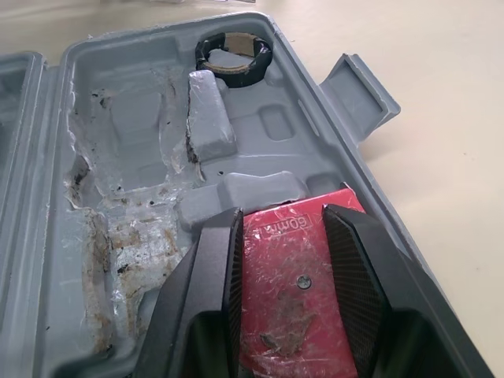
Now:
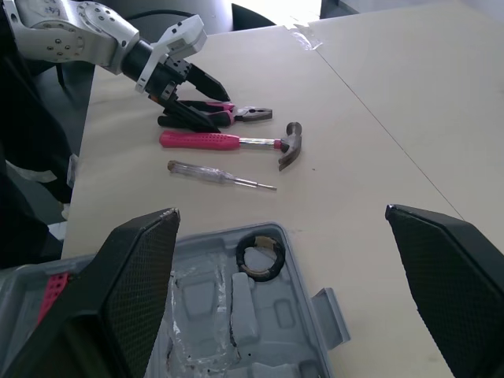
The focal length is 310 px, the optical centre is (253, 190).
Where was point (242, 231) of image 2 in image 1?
[205, 25]
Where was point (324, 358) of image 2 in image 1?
[352, 154]
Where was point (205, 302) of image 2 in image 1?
[147, 119]
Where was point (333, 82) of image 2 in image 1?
out of view
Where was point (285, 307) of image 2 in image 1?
[277, 116]
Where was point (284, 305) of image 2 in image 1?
[276, 114]
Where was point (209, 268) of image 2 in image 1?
[155, 81]
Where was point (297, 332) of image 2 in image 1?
[300, 142]
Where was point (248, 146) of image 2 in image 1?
out of view
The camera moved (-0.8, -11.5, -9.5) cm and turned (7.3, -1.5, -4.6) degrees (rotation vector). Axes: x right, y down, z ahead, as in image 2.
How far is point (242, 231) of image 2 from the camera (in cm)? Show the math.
Same point in image 1: (205, 25)
Lens distortion: small
Corrected for the turn = (205, 25) rotated by (-7.3, 1.5, 4.6) degrees = (227, 70)
Disparity in y = 70 - 231 = -161 px
Pixels from centre = 70 - 190 = -120 px
Depth = (focal length × move down - pixels from centre × move ahead) / disparity = (310 × (-11.5) - (-120) × (-9.5)) / (-161) = (-3565 - 1140) / (-161) = -4705 / (-161) = 29.2 cm
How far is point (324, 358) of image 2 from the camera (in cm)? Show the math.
Same point in image 1: (352, 154)
Lens distortion: small
Corrected for the turn = (352, 154) rotated by (-7.3, 1.5, 4.6) degrees = (361, 202)
Disparity in y = 202 - 358 = -156 px
Pixels from centre = 202 - 190 = 12 px
Depth = (focal length × move down - pixels from centre × move ahead) / disparity = (310 × (-11.5) - 12 × (-9.5)) / (-156) = (-3565 - (-114)) / (-156) = -3451 / (-156) = 22.1 cm
